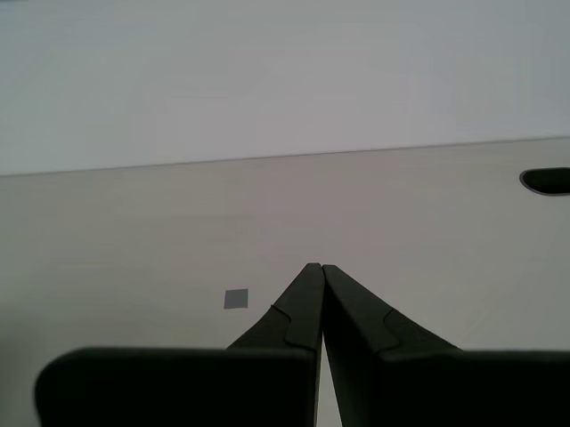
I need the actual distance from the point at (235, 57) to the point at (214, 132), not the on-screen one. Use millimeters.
Estimated: 113 millimeters.

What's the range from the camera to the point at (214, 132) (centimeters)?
51.2 centimeters, roughly.

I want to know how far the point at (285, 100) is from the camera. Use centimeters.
Depth: 48.2 centimeters.

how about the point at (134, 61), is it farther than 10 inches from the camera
yes

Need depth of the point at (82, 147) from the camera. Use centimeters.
The point at (82, 147) sits about 52.4 centimeters away.

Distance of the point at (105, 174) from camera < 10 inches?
no

